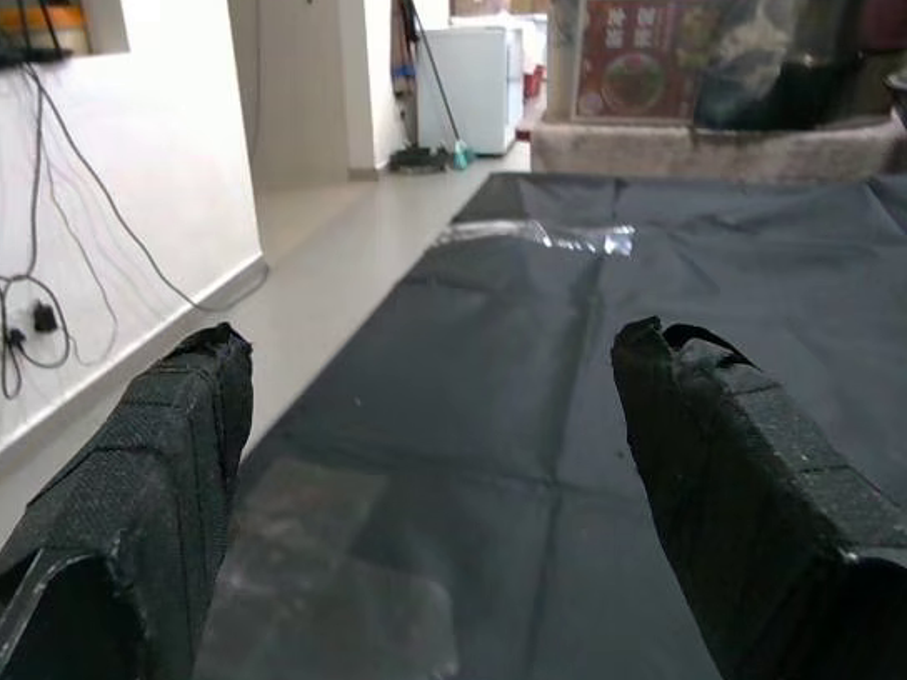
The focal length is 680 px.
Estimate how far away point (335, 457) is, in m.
0.332
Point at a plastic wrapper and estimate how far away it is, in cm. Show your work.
Pixel: (579, 239)
Endpoints: (446, 231), (633, 241)
Span in the image = sqrt((633 - 446)^2 + (241 - 231)^2) = 187 px
Real span: about 16.1 cm
Depth = focal length * real span / span in the image = 680 * 16.1 / 187 = 58.5 cm
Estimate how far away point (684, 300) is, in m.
0.464
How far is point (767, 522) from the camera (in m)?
0.067
